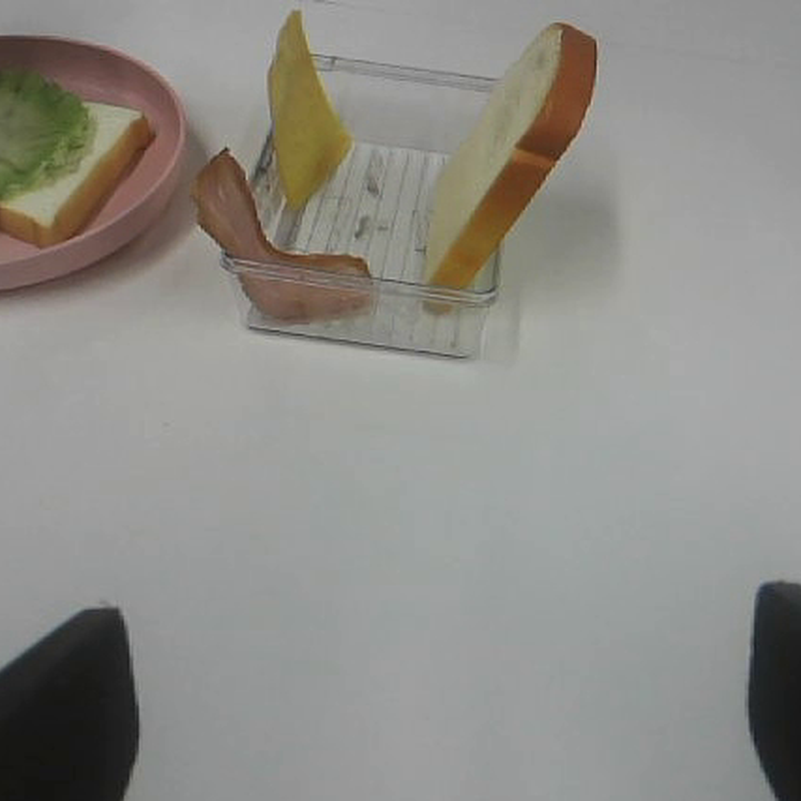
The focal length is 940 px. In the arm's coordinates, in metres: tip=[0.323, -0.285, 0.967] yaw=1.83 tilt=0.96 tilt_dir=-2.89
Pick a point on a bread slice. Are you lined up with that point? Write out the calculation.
Bread slice: pixel (531, 117)
Where the gripper would land if lowered vertically: below the image
Error right in the image: about 0.053 m
Error up in the image: about 0.301 m
Image right, in the arm's axes = (cos(yaw), sin(yaw)) = (cos(1.83), sin(1.83)) = (-0.256, 0.967)
Image up, in the arm's axes = (-sin(yaw), cos(yaw)) = (-0.967, -0.256)
Move = error right * image right + error up * image up = 0.053 * (-0.256, 0.967) + 0.301 * (-0.967, -0.256) = (-0.305, -0.026) m
Target = tip + move = (0.323, -0.285) + (-0.305, -0.026) = (0.018, -0.311) m
Distance to move = sqrt((-0.305)^2 + (-0.026)^2) = 0.306 m
Lined up (within 0.02 m)? 0.306 >= 0.02, so no
